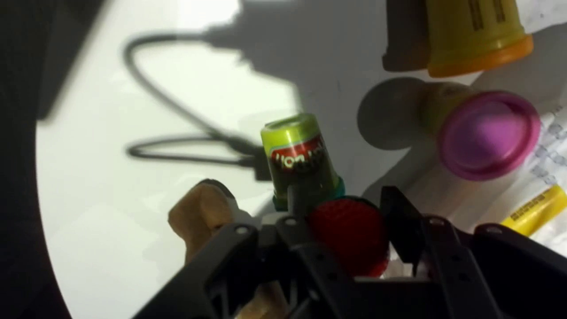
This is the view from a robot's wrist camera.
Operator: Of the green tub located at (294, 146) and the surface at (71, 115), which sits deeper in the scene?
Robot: surface at (71, 115)
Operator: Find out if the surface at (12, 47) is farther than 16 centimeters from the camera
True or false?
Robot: true
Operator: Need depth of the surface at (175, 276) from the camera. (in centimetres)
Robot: 9.5
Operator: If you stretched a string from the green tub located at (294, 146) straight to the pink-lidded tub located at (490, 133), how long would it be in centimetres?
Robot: 10.9
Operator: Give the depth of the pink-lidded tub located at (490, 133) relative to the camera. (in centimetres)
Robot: 17.7
